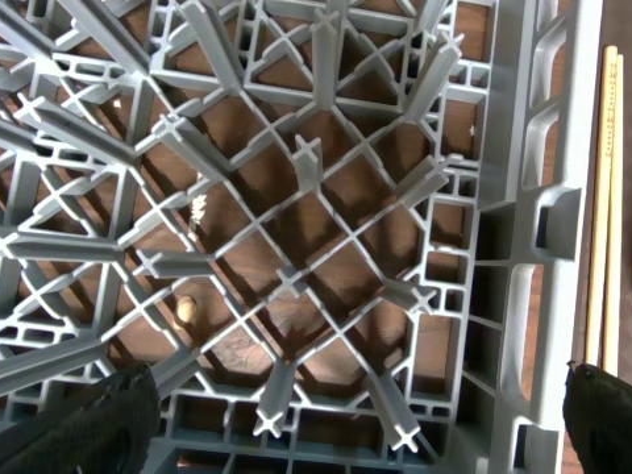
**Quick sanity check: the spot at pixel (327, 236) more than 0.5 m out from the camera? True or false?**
False

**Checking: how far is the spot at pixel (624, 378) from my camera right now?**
0.25 m

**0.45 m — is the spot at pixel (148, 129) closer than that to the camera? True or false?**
True

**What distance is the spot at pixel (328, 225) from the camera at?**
0.26 m

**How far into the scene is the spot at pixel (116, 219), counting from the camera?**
0.25 m

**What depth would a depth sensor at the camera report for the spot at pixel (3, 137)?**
0.23 m

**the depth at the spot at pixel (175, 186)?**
0.26 m

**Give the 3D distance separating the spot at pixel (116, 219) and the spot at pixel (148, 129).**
0.06 m

